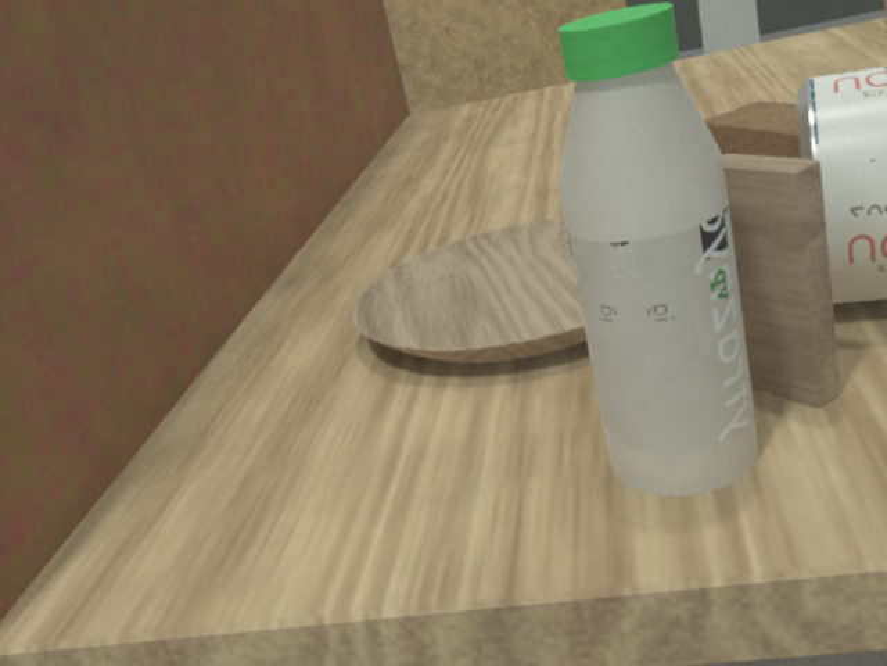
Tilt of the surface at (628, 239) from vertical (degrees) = 2
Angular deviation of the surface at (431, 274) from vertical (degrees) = 53
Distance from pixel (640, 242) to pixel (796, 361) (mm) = 89
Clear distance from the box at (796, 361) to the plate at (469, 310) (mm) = 53
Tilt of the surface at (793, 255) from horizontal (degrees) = 90
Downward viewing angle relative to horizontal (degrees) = 22
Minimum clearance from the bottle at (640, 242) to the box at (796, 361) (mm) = 22
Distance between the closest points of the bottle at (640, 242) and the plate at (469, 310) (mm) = 60
